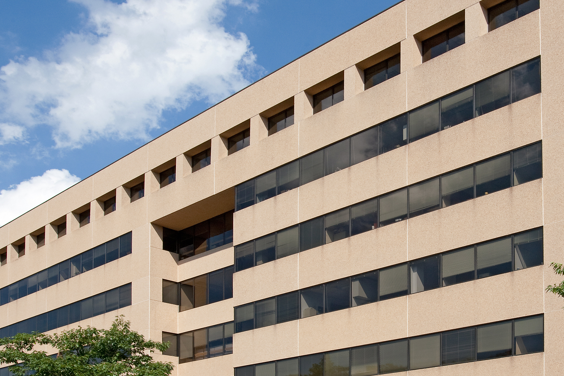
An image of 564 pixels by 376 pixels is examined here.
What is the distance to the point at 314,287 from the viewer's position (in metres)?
39.3

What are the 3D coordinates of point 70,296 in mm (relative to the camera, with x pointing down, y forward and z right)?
(7270, 59978, -14101)

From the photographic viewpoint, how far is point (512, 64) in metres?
32.1

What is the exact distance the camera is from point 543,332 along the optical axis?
95.1ft

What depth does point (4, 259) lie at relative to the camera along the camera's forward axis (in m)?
72.6

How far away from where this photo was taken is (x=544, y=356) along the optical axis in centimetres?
2870

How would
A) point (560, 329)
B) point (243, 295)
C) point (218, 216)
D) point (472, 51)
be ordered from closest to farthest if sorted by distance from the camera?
point (560, 329), point (472, 51), point (243, 295), point (218, 216)

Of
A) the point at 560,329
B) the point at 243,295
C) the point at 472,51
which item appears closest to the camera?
the point at 560,329

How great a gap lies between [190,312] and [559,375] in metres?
27.6

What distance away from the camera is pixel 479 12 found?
112 feet

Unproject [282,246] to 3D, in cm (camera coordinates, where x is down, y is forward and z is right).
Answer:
(281, 4181, 6)

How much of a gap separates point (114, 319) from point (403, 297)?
2512cm

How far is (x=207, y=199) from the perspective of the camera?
4855cm

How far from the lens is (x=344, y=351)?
37.0 meters

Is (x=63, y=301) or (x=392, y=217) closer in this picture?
(x=392, y=217)

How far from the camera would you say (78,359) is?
42199mm

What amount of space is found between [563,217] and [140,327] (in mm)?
29502

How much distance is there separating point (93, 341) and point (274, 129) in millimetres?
13813

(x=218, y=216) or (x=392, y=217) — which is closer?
(x=392, y=217)

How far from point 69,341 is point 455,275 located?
20145mm

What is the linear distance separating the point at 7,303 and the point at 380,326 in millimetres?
42381

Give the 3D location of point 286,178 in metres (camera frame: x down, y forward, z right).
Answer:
(-0.47, 42.54, 0.24)

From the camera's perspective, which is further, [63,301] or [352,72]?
[63,301]
